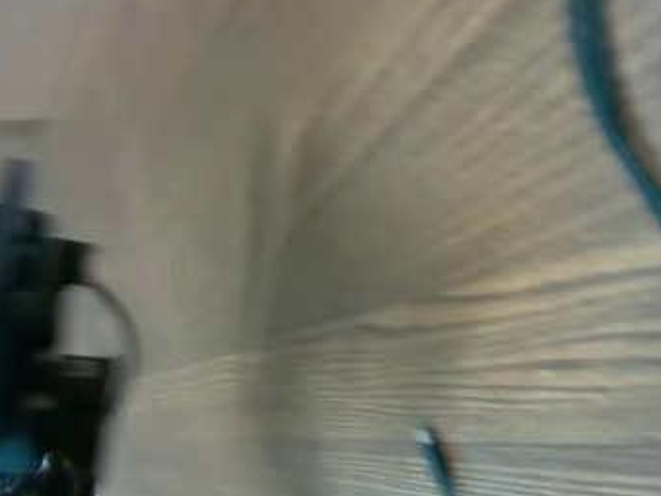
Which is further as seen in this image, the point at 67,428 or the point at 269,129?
the point at 269,129

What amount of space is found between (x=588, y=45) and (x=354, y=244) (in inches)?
6.77

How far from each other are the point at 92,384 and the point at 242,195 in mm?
184

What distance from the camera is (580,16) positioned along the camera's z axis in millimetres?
204

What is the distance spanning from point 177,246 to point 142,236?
95 millimetres

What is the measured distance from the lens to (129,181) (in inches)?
26.23

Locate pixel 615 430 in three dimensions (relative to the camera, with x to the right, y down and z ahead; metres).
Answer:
(0.107, 0.069, 0.223)

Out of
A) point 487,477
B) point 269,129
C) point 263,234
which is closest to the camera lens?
point 487,477

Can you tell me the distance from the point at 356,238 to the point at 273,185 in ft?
0.30

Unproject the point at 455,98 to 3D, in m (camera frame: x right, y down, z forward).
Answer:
(0.053, -0.062, 0.260)

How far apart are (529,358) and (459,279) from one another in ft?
0.16

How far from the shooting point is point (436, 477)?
325 mm

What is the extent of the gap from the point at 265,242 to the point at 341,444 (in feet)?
0.47

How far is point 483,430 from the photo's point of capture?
28.6cm

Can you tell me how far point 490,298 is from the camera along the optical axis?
0.870 ft

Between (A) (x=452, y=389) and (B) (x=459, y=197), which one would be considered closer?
(B) (x=459, y=197)

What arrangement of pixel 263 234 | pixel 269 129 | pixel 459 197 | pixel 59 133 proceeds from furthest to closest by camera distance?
1. pixel 59 133
2. pixel 263 234
3. pixel 269 129
4. pixel 459 197

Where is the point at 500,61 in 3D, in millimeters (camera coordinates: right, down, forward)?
(65, -71, 237)

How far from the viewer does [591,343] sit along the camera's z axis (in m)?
0.23

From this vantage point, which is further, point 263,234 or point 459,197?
point 263,234

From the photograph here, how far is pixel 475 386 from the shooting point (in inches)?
11.21

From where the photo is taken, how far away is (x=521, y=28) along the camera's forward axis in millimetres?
225

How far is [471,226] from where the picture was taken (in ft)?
0.88
